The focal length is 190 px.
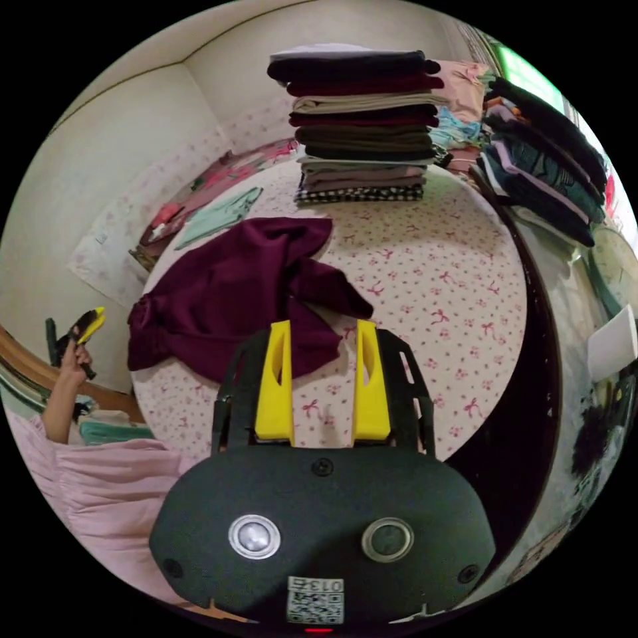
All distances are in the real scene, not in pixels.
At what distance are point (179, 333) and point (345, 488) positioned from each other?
46.2 centimetres

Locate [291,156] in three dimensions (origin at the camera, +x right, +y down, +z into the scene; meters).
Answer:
(-0.192, -1.123, 0.951)

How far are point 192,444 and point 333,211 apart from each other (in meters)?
0.620

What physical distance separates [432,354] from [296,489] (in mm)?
260

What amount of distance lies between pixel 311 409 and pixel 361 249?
305 millimetres

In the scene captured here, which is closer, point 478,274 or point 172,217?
point 478,274

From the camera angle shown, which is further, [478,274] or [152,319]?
[152,319]

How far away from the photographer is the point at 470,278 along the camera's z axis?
267 millimetres

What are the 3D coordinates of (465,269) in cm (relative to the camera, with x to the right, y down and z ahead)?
(27.3, -10.0, 27.7)

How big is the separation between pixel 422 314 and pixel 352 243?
204 millimetres

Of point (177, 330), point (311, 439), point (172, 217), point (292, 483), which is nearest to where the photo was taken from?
point (292, 483)

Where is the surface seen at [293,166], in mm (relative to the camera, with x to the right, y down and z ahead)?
(-126, -745, 698)

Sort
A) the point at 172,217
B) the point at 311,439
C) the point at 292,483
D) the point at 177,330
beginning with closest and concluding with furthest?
the point at 292,483 → the point at 311,439 → the point at 177,330 → the point at 172,217

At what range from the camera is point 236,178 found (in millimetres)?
1172

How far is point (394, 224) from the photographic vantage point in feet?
1.195

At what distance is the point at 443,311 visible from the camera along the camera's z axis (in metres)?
0.259

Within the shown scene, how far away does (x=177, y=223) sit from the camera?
1.097m

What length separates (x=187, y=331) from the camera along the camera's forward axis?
0.347 meters

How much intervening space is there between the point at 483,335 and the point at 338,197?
466mm

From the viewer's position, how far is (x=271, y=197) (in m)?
0.570

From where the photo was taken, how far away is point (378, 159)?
33.2cm

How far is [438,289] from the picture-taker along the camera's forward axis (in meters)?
0.276

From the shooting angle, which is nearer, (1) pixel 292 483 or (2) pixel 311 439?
(1) pixel 292 483
